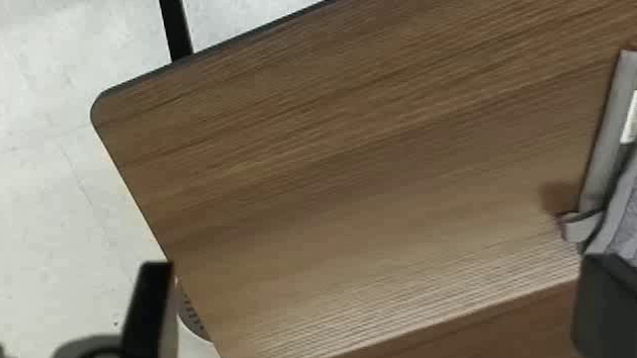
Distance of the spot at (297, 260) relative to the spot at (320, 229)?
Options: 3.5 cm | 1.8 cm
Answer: 3.5 cm
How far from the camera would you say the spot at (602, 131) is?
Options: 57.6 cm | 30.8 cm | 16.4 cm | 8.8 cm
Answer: 57.6 cm
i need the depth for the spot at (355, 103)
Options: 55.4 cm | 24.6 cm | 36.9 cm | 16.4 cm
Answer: 55.4 cm
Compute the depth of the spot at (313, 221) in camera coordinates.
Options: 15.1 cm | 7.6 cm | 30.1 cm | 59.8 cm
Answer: 59.8 cm
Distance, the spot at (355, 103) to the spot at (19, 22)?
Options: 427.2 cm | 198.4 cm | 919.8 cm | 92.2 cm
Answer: 92.2 cm
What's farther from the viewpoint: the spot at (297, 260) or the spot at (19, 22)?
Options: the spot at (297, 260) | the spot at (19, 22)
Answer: the spot at (19, 22)
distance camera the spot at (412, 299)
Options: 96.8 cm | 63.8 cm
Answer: 63.8 cm
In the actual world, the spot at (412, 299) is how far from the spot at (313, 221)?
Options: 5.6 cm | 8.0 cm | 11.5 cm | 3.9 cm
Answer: 11.5 cm
